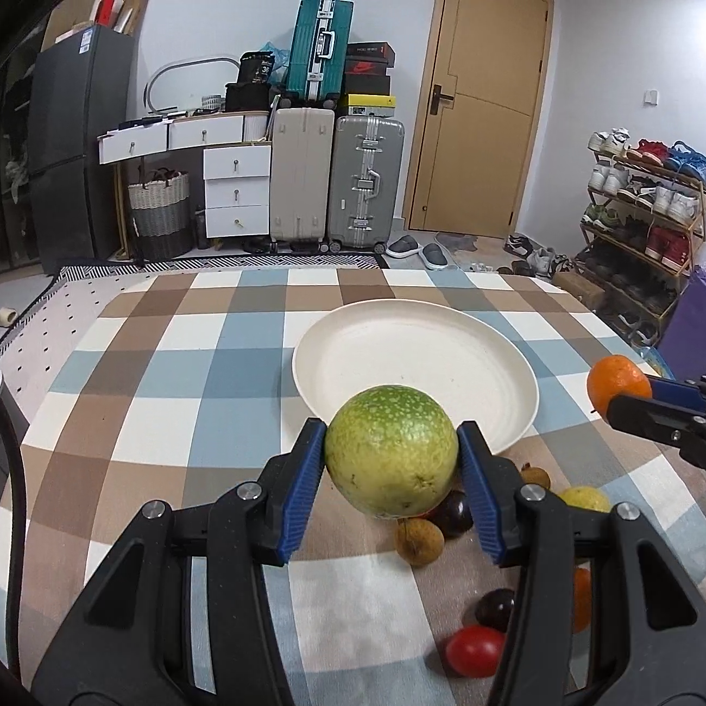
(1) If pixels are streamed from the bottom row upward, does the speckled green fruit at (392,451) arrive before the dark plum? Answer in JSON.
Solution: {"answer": "no"}
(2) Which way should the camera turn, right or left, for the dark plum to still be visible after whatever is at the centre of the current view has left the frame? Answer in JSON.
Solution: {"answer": "right"}
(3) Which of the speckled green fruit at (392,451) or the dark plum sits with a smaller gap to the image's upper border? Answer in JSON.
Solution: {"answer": "the speckled green fruit"}
